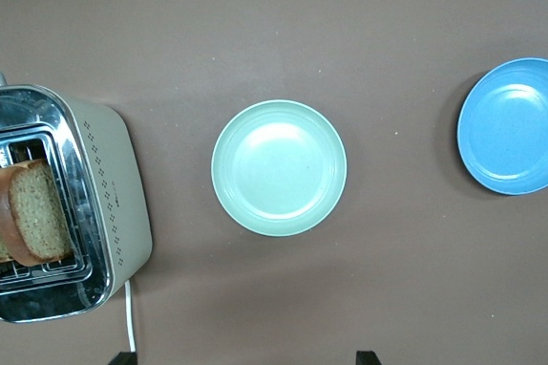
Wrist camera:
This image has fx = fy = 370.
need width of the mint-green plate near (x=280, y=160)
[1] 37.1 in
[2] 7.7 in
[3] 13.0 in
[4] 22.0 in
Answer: 2
